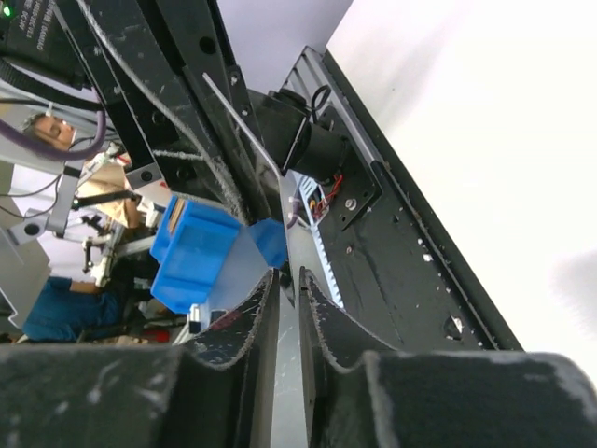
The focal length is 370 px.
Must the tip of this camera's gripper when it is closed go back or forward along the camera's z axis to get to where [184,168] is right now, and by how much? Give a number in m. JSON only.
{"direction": "forward", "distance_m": 0.042}

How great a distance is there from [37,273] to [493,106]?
2.574ft

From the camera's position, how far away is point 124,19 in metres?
0.151

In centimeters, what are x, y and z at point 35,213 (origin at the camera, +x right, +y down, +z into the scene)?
(-48.2, -2.6, 66.3)

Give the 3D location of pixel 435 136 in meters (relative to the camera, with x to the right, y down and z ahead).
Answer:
(0.132, -0.087, 0.351)

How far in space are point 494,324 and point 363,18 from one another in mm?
458

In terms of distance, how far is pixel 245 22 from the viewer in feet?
2.046

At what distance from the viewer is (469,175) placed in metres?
0.308

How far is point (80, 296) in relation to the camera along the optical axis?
2.403 meters

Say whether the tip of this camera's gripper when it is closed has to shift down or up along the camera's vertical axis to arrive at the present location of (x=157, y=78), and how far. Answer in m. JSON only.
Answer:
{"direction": "up", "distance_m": 0.083}

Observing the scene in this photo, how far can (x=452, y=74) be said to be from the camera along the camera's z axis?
35.2 centimetres

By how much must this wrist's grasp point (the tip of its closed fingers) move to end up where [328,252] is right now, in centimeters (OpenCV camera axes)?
(4.0, 1.0, 28.9)

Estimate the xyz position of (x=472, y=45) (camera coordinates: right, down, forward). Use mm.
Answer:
(163, -171, 339)

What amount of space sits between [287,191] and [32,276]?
0.493m

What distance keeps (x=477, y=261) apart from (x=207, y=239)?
496 millimetres

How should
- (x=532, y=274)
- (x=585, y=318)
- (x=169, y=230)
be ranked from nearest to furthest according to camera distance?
(x=585, y=318) → (x=532, y=274) → (x=169, y=230)

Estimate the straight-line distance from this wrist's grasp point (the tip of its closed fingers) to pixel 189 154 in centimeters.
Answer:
8.7

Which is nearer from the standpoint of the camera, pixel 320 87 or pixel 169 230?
pixel 320 87

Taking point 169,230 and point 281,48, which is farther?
point 169,230

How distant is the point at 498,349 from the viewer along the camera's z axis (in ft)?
0.831

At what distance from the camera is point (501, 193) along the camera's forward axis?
279 mm

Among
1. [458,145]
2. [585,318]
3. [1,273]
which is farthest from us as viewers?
[1,273]

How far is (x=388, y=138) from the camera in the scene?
16.13 inches

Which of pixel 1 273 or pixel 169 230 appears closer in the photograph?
pixel 1 273

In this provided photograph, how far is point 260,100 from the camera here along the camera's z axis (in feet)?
1.220

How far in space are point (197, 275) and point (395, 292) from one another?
47.0 cm

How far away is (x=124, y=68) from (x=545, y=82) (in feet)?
0.944
